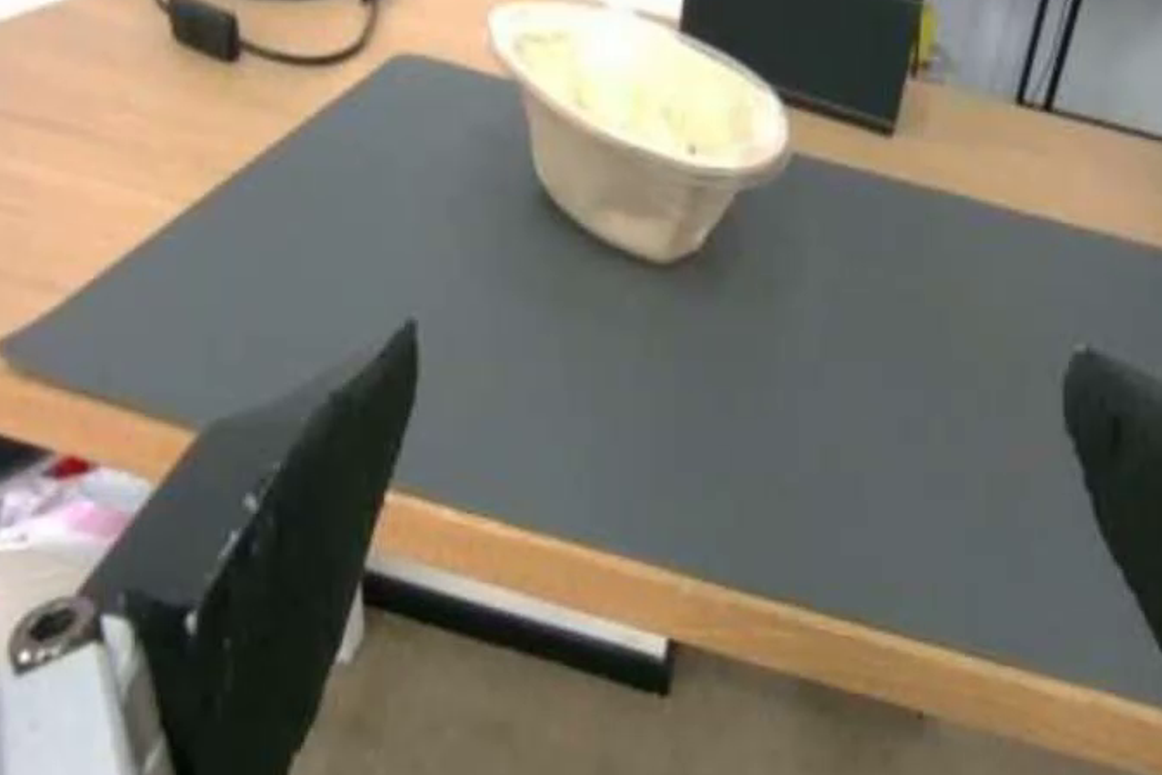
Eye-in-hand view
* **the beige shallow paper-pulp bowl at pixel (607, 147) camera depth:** 43.8cm
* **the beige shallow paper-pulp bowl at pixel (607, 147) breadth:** 14.0cm
